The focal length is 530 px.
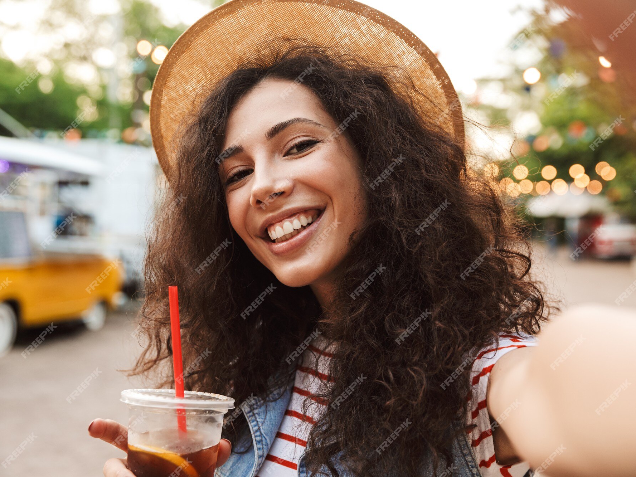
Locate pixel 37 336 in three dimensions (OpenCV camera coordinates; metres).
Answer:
(-4.50, 1.57, 8.60)

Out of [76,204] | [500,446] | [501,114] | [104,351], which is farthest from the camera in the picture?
[501,114]

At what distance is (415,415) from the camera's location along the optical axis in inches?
50.5

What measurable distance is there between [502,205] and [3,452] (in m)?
4.65

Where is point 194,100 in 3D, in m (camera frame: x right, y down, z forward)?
(-0.47, -0.53, 2.06)

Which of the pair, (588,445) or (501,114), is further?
(501,114)

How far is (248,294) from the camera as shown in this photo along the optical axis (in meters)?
2.03

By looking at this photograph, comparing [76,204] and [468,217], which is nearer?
[468,217]

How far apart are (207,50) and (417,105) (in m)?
0.80

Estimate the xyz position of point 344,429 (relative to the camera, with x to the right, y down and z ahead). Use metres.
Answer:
(0.07, 0.49, 1.37)

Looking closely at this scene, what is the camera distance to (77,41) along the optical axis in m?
16.9

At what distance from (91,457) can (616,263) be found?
24275 mm

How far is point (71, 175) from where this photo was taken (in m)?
9.78

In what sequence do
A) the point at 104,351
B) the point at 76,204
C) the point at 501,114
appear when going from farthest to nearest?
1. the point at 501,114
2. the point at 76,204
3. the point at 104,351

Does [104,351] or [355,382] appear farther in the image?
[104,351]

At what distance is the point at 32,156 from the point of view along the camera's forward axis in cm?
859

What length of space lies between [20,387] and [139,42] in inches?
170

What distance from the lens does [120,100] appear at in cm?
1897

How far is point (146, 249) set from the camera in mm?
2243

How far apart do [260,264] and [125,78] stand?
18914 millimetres

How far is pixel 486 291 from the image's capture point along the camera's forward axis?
150 centimetres

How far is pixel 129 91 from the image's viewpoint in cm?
1964

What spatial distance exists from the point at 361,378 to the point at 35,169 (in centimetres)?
895
